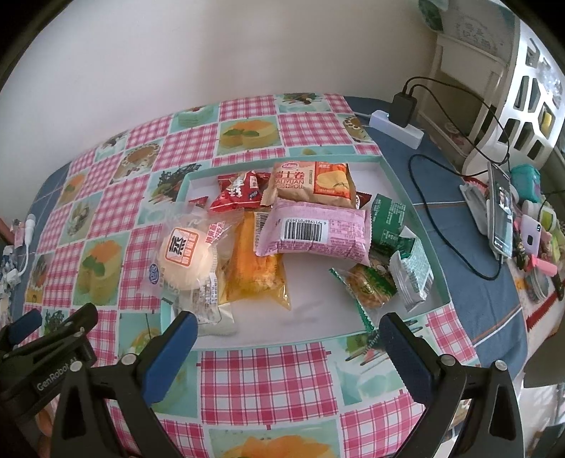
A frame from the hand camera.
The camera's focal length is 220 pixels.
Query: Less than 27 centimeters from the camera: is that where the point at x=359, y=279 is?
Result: yes
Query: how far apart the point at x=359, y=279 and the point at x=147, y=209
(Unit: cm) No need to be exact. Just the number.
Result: 31
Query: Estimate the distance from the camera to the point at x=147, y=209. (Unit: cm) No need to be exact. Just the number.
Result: 30
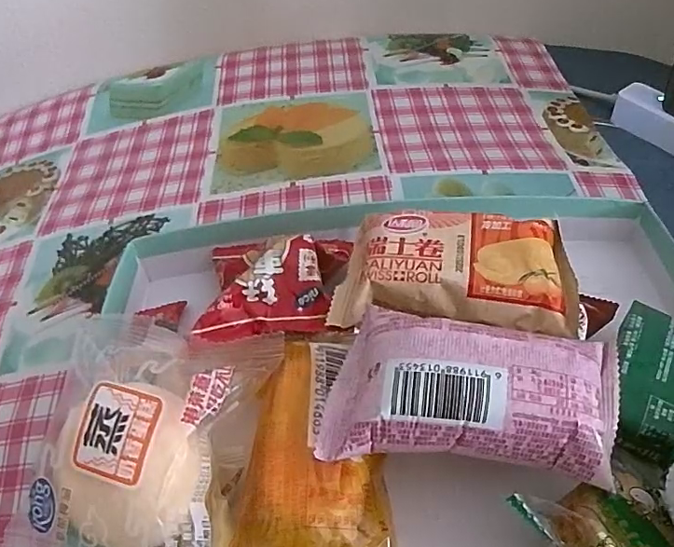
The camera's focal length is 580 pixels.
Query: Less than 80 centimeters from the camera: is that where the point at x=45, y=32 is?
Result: yes
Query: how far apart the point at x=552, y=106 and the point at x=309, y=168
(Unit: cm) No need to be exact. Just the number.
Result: 21
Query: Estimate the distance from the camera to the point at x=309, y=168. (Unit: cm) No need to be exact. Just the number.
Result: 39
